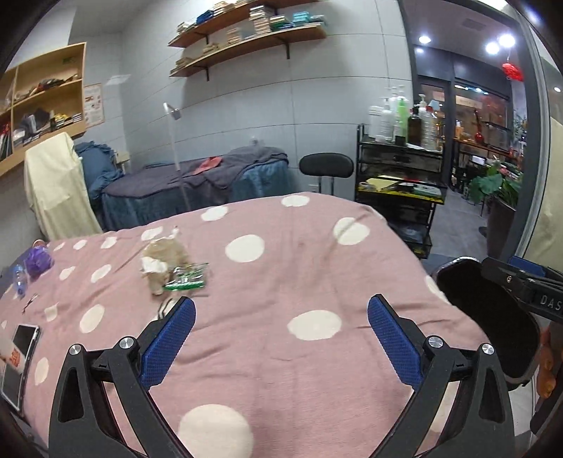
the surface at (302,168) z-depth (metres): 1.17
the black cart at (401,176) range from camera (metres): 0.72
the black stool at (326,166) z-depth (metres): 1.10
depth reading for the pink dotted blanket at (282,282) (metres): 0.34
